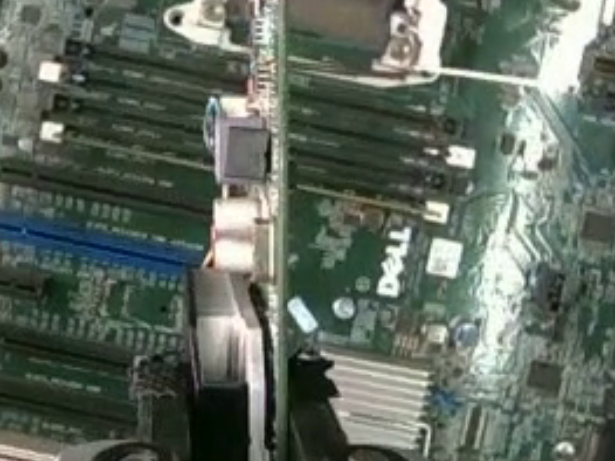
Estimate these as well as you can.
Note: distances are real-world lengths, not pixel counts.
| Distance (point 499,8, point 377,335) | 5.1 inches |
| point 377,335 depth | 13.9 inches |
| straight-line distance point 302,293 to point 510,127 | 3.8 inches |
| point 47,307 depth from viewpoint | 13.3 inches |
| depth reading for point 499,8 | 13.5 inches |
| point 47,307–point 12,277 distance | 0.7 inches |
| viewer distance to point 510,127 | 13.7 inches |
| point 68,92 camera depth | 12.7 inches |
